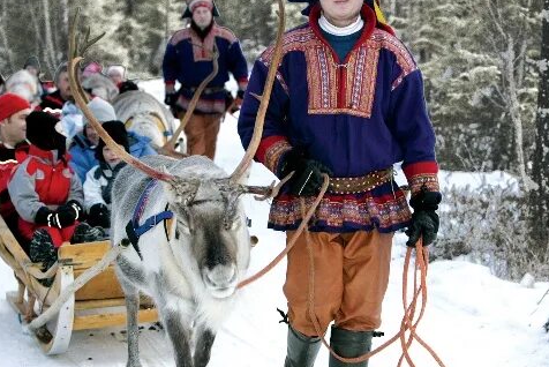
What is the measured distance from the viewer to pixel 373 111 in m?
3.77

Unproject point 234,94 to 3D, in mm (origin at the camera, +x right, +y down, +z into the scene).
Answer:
(-520, -1165, 10695)

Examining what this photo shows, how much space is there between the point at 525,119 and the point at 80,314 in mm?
11569

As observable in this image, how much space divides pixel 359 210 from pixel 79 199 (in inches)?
117

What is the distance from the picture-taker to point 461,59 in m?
18.2

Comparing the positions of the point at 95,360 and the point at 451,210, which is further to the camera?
the point at 451,210

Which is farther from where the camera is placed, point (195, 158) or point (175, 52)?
point (175, 52)

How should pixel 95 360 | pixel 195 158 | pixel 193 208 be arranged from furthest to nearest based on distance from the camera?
pixel 95 360, pixel 195 158, pixel 193 208

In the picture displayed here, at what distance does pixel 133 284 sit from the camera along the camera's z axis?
4800mm

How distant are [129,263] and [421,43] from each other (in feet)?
61.6

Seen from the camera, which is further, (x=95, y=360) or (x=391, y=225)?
(x=95, y=360)

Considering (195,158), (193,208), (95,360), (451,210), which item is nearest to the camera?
(193,208)

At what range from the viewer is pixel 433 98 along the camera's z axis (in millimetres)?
18658

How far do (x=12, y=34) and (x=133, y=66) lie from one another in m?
6.09

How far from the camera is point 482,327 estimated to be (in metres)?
5.69

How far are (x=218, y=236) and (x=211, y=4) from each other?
20.2 ft

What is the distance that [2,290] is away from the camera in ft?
23.7

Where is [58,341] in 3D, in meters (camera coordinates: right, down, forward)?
(-1.40, 1.02, 5.26)

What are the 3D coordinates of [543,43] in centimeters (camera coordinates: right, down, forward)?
(277, -144, 851)

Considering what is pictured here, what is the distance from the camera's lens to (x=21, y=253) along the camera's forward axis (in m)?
5.66

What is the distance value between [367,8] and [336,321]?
1508 millimetres

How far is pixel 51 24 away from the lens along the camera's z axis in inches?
1508

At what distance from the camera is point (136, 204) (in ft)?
14.8
